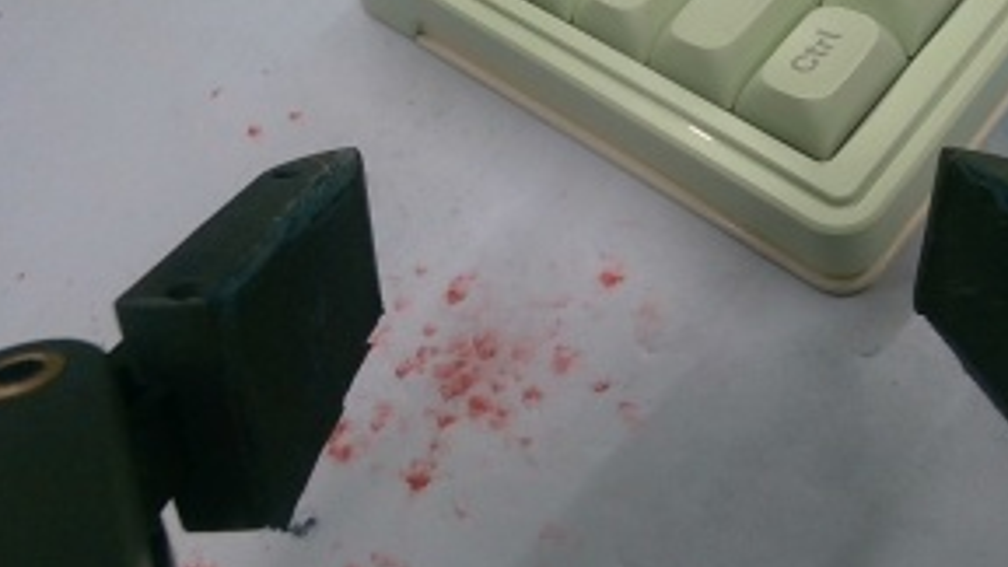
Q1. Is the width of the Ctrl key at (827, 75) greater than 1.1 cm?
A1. Yes

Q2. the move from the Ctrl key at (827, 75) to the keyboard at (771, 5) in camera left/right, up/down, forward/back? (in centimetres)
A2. 0.7 cm to the left, 1.3 cm up and 0.8 cm forward

